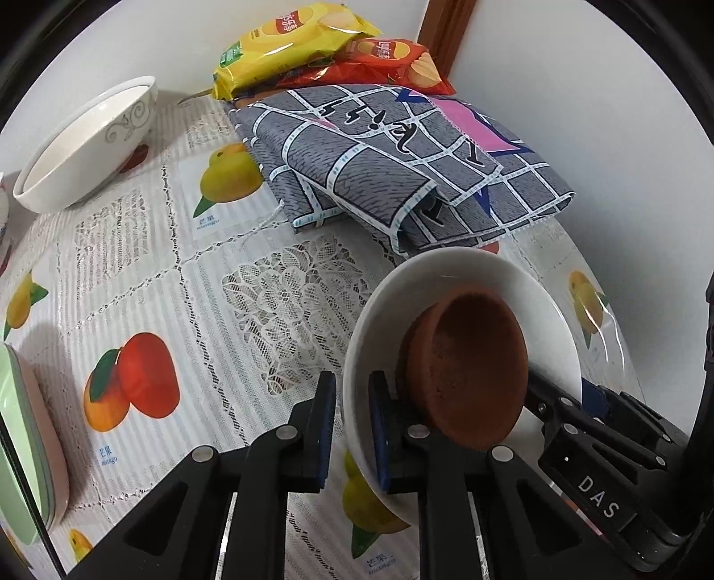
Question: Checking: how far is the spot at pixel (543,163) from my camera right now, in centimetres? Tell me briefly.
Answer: Close to 19.6 cm.

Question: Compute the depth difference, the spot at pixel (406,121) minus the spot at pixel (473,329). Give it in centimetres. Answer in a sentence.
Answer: It's 6.8 cm farther away.

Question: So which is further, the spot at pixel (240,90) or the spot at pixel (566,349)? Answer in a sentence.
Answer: It would be the spot at pixel (240,90).

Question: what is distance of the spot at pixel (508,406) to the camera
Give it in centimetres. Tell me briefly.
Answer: 11.1 cm, roughly.

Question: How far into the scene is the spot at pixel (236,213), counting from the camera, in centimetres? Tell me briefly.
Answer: Close to 17.2 cm.

